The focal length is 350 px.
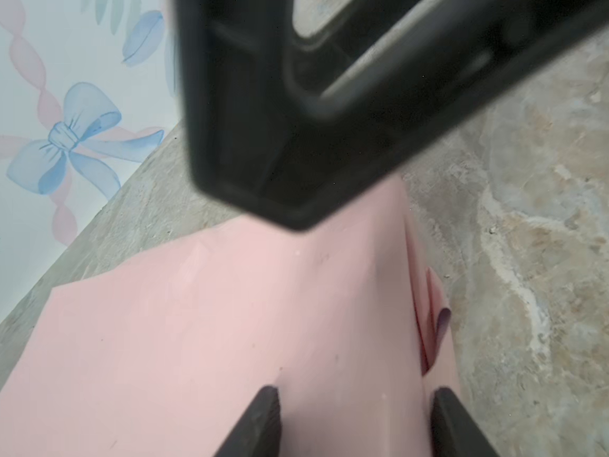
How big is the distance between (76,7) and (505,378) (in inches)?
23.39

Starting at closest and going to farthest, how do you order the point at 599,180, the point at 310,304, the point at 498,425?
the point at 310,304 < the point at 498,425 < the point at 599,180

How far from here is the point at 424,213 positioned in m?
0.207

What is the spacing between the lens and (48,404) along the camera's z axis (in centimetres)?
16.6

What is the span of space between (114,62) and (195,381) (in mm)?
514

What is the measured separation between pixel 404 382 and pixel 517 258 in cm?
10.9

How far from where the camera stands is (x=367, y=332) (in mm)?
97

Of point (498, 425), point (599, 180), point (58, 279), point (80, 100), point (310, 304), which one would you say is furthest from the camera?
point (80, 100)

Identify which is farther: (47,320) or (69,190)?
(69,190)

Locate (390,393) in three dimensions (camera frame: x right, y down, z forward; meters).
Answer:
(0.021, 0.037, 0.087)

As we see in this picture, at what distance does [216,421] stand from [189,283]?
2.24 inches

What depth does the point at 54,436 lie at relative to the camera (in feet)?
0.503

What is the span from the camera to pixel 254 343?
122 mm

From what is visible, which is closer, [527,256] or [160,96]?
[527,256]

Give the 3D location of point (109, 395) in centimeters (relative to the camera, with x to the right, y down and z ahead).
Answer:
(-7.0, 5.7, 15.0)

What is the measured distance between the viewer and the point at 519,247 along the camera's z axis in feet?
0.532

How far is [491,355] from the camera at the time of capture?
14.7cm

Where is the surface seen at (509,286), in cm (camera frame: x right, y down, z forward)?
(9.7, 2.6, 15.6)

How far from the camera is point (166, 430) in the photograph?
12.5 centimetres

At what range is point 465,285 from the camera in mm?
169

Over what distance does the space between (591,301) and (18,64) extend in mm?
593

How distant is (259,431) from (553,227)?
157 millimetres

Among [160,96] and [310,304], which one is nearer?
[310,304]
